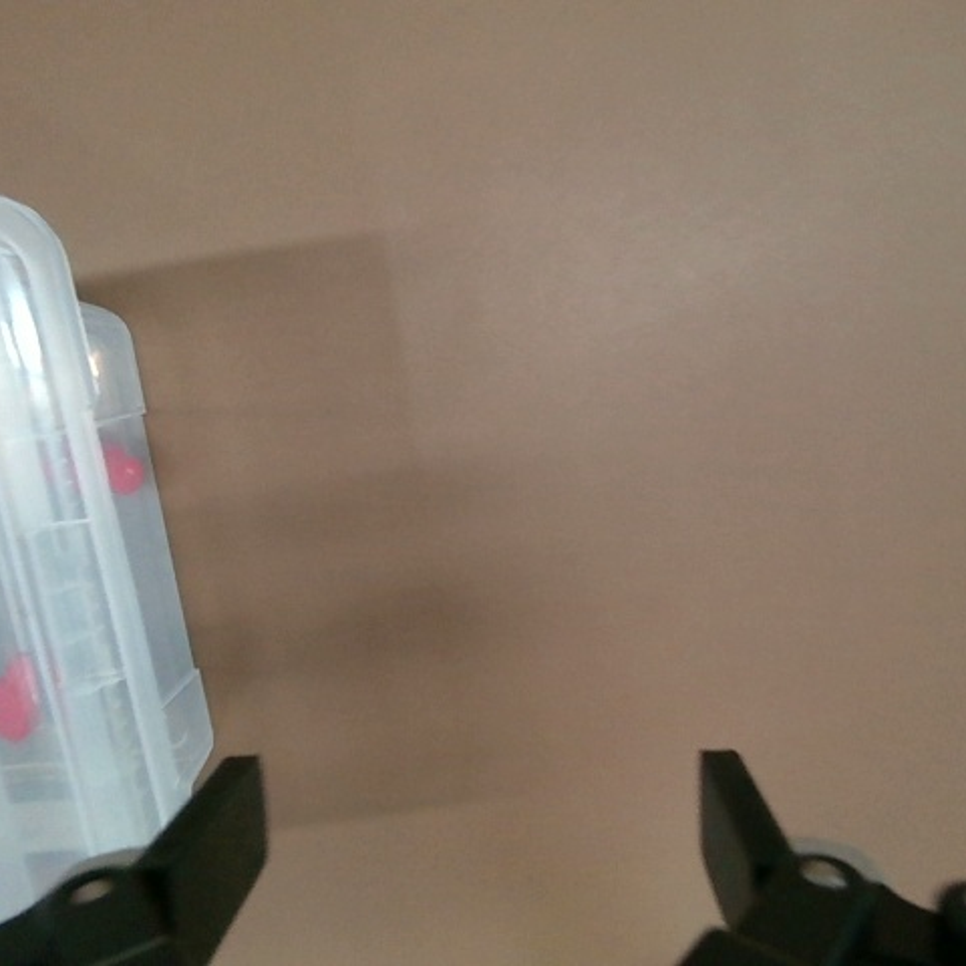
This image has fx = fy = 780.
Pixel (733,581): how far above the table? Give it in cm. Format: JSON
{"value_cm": 0}
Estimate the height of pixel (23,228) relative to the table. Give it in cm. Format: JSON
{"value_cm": 18}
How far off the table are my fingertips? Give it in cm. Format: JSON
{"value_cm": 39}
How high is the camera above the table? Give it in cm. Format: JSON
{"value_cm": 54}
